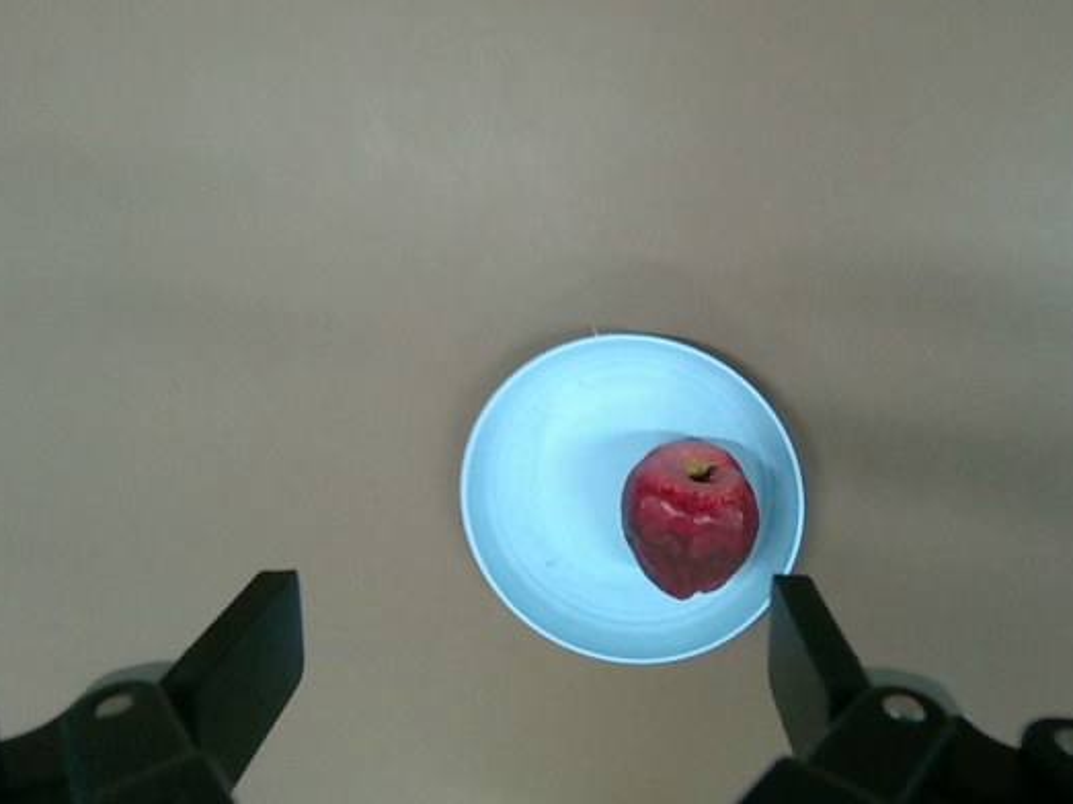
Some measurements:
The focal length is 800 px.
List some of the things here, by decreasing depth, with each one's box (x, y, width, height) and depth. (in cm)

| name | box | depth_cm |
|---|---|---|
| light blue plate | [462, 334, 342, 331] | 48.3 |
| red apple | [622, 439, 137, 160] | 41.3 |

